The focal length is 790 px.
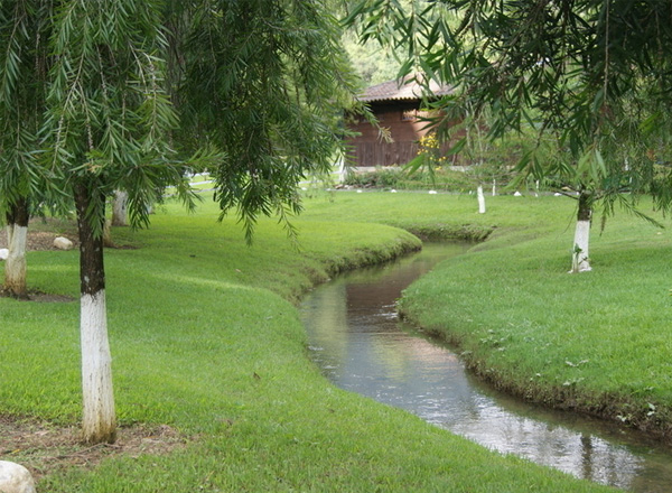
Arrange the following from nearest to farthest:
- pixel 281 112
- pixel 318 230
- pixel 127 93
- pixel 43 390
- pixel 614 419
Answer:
1. pixel 127 93
2. pixel 281 112
3. pixel 43 390
4. pixel 614 419
5. pixel 318 230

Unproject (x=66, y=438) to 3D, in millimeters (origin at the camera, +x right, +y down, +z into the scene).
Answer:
(-2502, 1784, 7316)

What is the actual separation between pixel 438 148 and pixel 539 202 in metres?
33.0

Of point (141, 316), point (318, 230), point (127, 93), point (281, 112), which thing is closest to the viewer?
point (127, 93)

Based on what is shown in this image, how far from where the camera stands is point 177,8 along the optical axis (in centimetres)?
670

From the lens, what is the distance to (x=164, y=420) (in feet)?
26.3

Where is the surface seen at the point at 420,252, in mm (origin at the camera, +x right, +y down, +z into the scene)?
(3216, 234, 29953)

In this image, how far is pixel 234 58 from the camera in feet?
20.5

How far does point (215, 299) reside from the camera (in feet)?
54.1

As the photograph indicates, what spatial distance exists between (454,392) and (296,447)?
5540 millimetres

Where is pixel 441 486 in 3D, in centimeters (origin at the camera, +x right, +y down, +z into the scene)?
(92, 209, 686)

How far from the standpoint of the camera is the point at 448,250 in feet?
97.7

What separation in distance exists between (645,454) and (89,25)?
8.45m

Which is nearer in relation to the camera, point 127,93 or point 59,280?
point 127,93

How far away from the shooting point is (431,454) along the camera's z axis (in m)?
8.08

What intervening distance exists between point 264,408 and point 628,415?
17.0ft

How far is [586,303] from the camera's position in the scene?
15.2 metres

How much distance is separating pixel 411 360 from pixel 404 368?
599 mm

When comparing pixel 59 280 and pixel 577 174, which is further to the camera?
pixel 59 280

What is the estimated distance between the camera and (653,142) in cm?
902

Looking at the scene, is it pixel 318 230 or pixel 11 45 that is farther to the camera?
pixel 318 230

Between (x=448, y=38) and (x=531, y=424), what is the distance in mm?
7850

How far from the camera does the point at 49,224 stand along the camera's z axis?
24219mm
